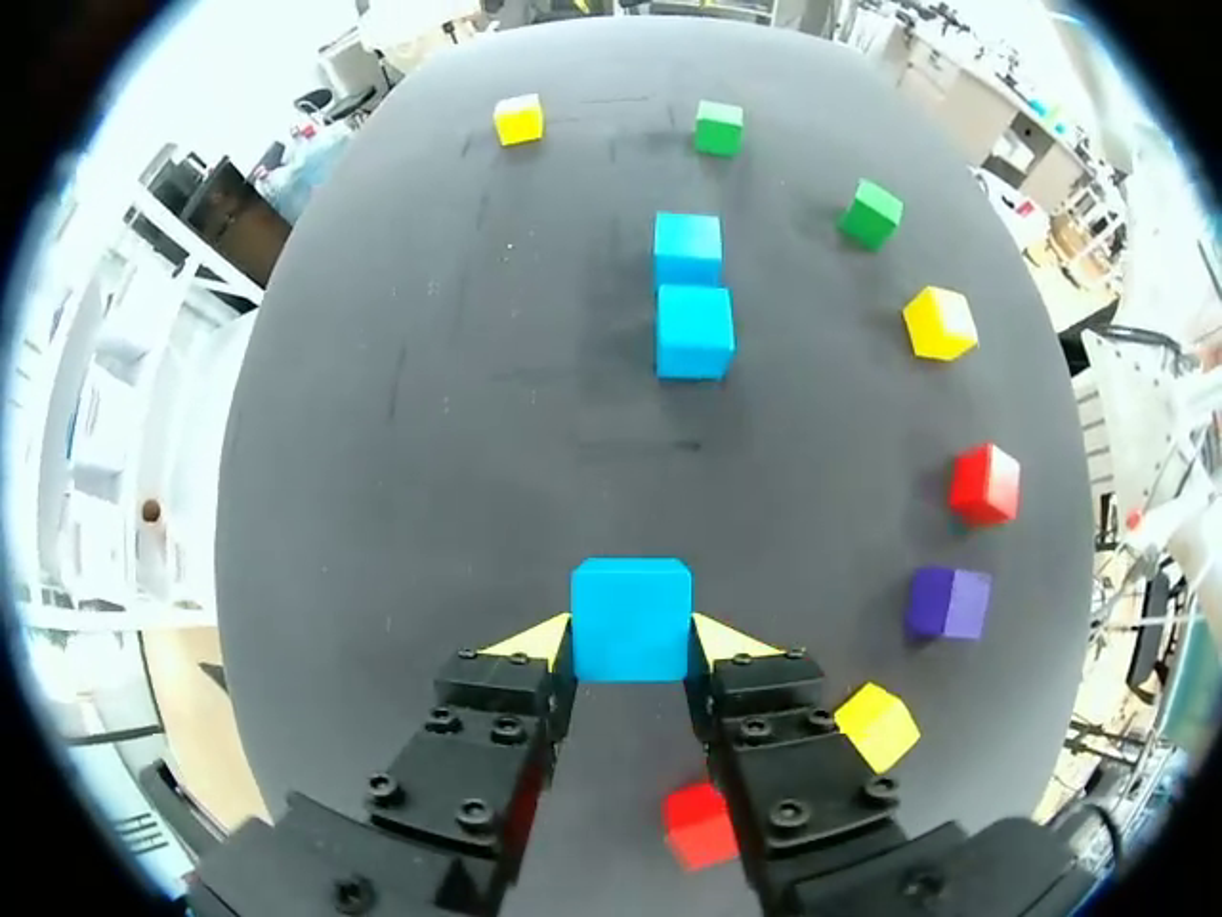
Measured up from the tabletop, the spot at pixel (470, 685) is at 0.095 metres.
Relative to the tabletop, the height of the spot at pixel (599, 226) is 0.000 metres.
